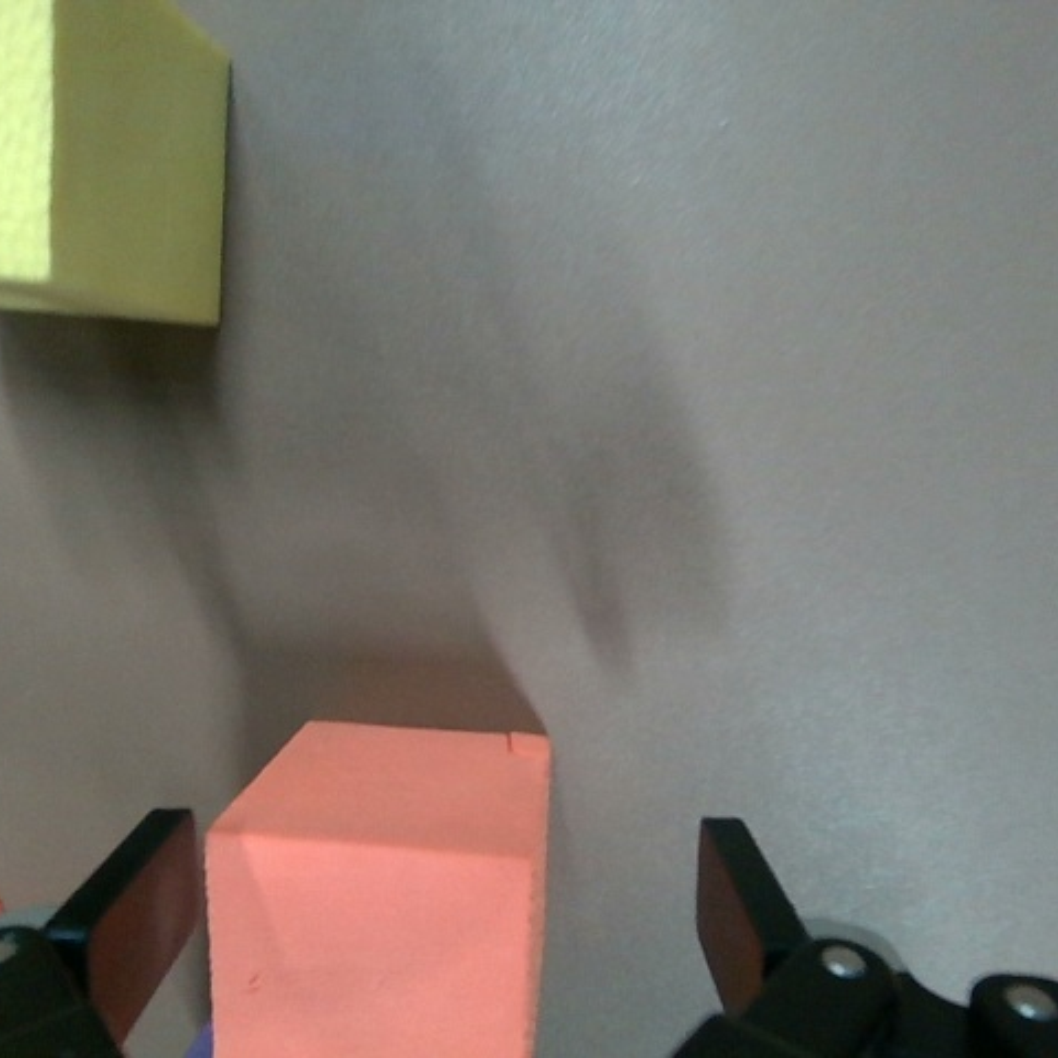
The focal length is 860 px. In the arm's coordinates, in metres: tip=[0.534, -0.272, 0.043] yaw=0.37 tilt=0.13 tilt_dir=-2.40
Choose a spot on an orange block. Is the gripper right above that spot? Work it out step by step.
Orange block: at (375, 869)
Where the gripper would land: (449, 861)
Offset right in the picture ≈ -0.010 m
Offset up in the picture ≈ 0.006 m
Picture right, in the arm's axes = (cos(yaw), sin(yaw)) = (cos(0.37), sin(0.37)) = (0.932, 0.362)
Picture up, in the arm's axes = (-sin(yaw), cos(yaw)) = (-0.362, 0.932)
Move = offset right × picture right + offset up × picture up = -0.010 × (0.932, 0.362) + 0.006 × (-0.362, 0.932) = (-0.011, 0.002) m
Goal = tip + move = (0.534, -0.272) + (-0.011, 0.002) = (0.523, -0.270) m
Distance to move = √((-0.011)² + 0.002²) = 0.011 m
Lined up (within 0.02 m)? 0.011 < 0.02, so yes
